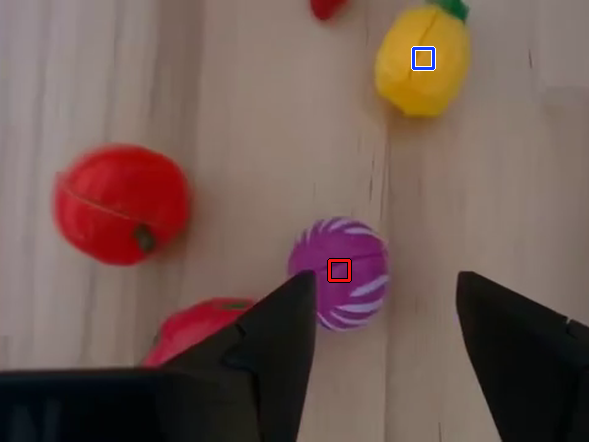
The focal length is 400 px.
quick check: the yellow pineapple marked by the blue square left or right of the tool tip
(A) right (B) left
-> (A) right
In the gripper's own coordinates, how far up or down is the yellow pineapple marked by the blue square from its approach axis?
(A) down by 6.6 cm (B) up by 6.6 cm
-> (B) up by 6.6 cm
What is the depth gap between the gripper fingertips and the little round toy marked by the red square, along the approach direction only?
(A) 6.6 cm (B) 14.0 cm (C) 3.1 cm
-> (A) 6.6 cm
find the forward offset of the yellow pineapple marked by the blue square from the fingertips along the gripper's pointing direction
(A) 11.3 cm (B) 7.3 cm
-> (A) 11.3 cm
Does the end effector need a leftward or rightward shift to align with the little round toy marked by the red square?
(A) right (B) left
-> (B) left
